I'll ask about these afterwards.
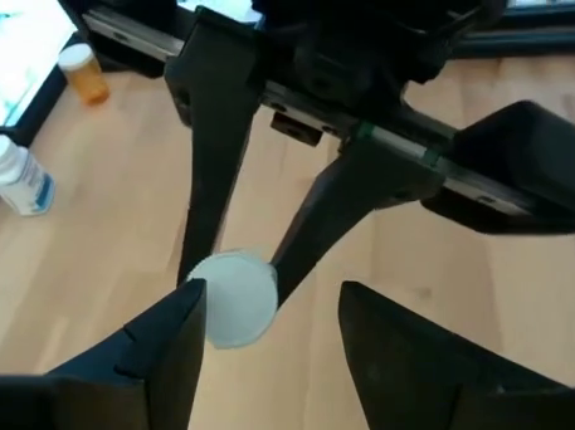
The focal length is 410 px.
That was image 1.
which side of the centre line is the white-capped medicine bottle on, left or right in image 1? left
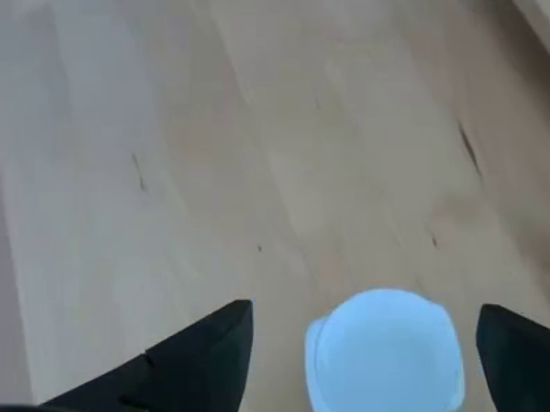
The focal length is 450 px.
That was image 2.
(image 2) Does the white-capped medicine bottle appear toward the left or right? right
